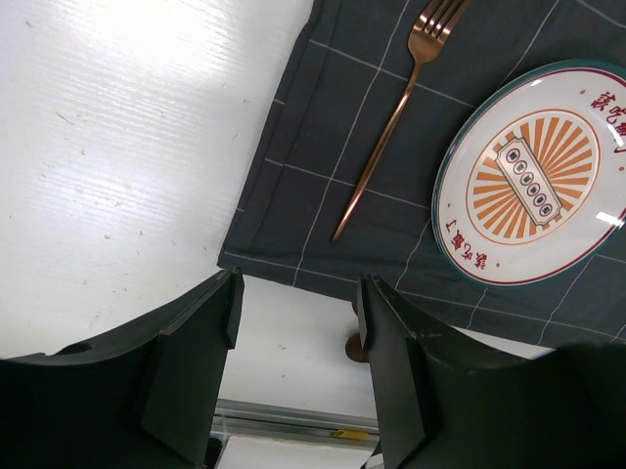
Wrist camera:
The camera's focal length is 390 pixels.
The copper fork at (391, 117) and the spot at (552, 219) sit about 192 mm from each other.
Of the two, the spot at (552, 219) and the spot at (132, 170), the farther is the spot at (552, 219).
Relative to the camera, the copper fork at (391, 117) sits at a depth of 291 mm.
Of the two, the spot at (295, 436) and the spot at (215, 252), the one nearest the camera is the spot at (215, 252).
The distance separating the spot at (467, 100) and the spot at (215, 252) is roughly 236 mm.
